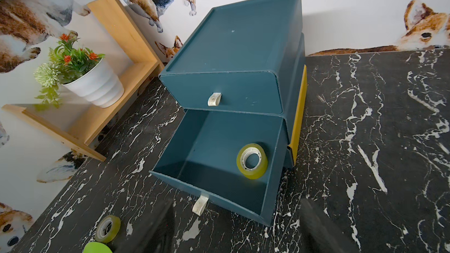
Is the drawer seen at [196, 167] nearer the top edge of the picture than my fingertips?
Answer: yes
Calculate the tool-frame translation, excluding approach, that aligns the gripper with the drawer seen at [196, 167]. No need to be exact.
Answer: left 8cm and down 16cm
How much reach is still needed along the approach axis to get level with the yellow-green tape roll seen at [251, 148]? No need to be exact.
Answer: 18cm
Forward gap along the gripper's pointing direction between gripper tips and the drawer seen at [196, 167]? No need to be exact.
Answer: 19cm
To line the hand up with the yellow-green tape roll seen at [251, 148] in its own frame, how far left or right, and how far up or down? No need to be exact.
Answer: right 2cm and down 11cm
